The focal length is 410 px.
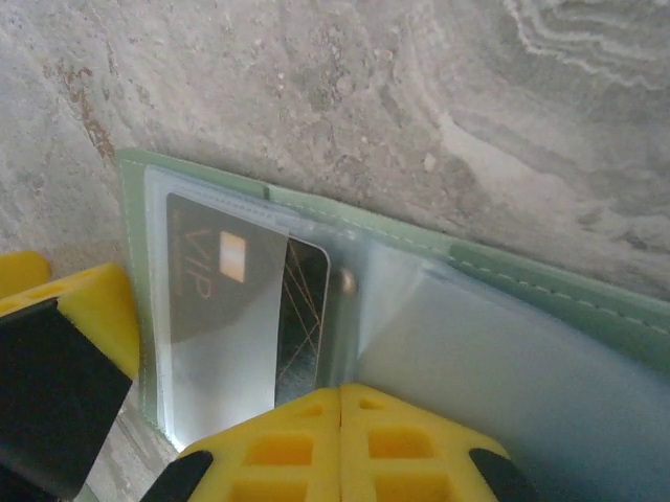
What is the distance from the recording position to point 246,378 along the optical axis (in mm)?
112

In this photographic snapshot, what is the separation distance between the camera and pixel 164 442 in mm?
162

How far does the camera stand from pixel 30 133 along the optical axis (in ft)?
0.604

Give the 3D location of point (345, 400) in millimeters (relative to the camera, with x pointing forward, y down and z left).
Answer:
(82, 30, -2)

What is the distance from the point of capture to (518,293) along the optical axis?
69mm

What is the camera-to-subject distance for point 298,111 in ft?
0.297

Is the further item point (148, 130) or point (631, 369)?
point (148, 130)

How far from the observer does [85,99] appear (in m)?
0.148

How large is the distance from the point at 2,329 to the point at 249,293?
2.47 inches

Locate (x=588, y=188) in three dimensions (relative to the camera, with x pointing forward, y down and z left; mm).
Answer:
(61, -9, -38)

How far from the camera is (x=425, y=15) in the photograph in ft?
0.230

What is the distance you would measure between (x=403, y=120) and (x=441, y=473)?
0.059 m

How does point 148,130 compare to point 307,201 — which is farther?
point 148,130

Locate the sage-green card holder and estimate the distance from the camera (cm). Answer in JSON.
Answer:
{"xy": [544, 293], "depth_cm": 6.7}

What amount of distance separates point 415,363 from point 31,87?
0.646ft

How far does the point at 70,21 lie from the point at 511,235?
0.165 meters

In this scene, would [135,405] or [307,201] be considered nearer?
[307,201]

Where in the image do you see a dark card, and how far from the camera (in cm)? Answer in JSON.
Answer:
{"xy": [225, 282], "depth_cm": 10.9}

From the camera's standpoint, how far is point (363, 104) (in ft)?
0.265
